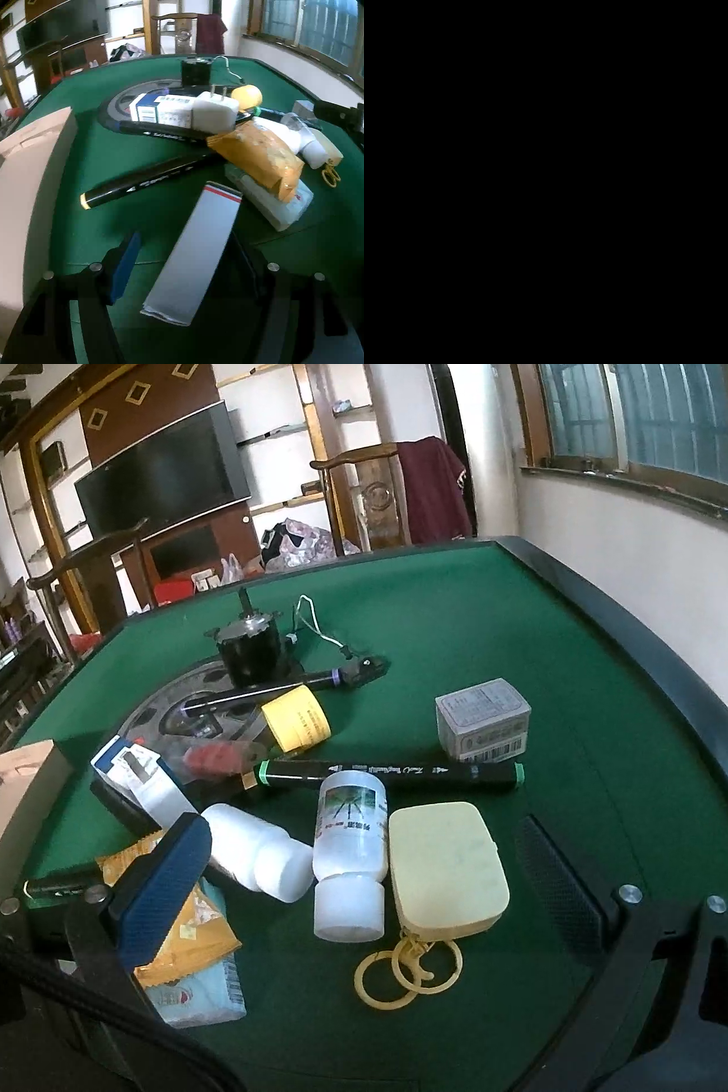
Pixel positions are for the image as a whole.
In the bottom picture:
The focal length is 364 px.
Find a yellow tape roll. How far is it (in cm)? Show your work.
Location: (298, 724)
Endpoints: (283, 694), (309, 747)
Apparent size = √((309 − 283)² + (747 − 694)²) = 59 px
Actual size ≈ 3.8 cm
Distance from the camera = focal length × actual size ÷ apparent size = 364 × 3.8 ÷ 59 = 23.4 cm
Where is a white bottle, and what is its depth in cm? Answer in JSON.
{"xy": [261, 851], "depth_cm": 14.9}
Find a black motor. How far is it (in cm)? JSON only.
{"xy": [250, 648], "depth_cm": 29.2}
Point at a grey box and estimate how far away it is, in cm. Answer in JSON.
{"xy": [482, 718], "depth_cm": 18.5}
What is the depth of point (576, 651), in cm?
27.2
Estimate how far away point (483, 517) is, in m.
1.519
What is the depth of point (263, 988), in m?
0.124
